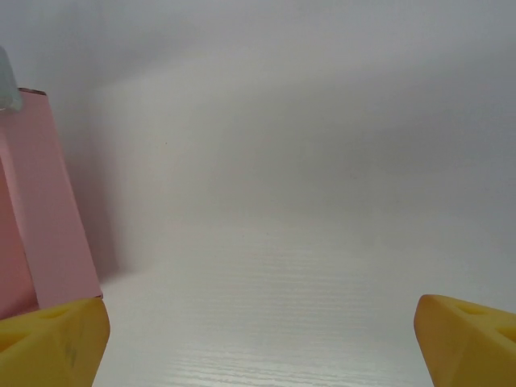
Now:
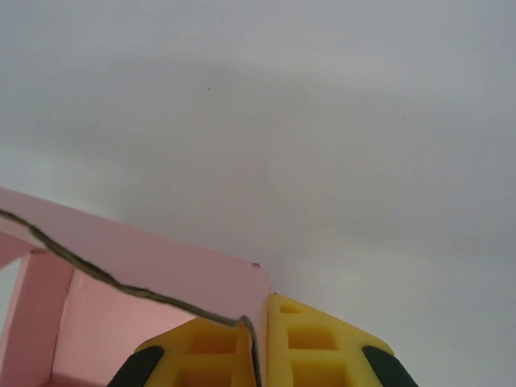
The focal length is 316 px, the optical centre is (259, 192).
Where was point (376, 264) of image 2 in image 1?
[258, 33]
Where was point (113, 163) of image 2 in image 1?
[41, 46]
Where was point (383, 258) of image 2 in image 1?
[264, 25]
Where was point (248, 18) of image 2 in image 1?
out of view
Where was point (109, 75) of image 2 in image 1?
out of view
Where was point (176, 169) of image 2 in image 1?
[88, 29]
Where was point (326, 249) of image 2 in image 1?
[214, 39]
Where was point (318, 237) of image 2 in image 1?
[206, 32]
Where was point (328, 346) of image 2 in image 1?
on the gripper
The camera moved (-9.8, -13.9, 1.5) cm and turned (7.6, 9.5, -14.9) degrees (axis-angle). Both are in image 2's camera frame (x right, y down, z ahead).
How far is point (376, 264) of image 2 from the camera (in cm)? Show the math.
Same point in image 1: (258, 33)
Lens distortion: small
With the camera's turn undone = (258, 33) rotated by (-7.6, -9.5, 14.9) degrees = (241, 80)
Disparity in y = 80 - 264 = -184 px
Pixels from centre = 80 - 192 = -112 px
Depth = (focal length × move down - pixels from centre × move ahead) / disparity = (316 × (-13.9) - (-112) × 1.5) / (-184) = (-4392.4 - (-168)) / (-184) = -4224.4 / (-184) = 23.0 cm
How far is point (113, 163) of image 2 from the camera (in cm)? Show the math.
Same point in image 1: (41, 46)
Lens distortion: small
With the camera's turn undone = (41, 46) rotated by (-7.6, -9.5, 14.9) degrees = (17, 19)
Disparity in y = 19 - 163 = -144 px
Pixels from centre = 19 - 192 = -173 px
Depth = (focal length × move down - pixels from centre × move ahead) / disparity = (316 × (-13.9) - (-173) × 1.5) / (-144) = (-4392.4 - (-259.5)) / (-144) = -4132.9 / (-144) = 28.7 cm
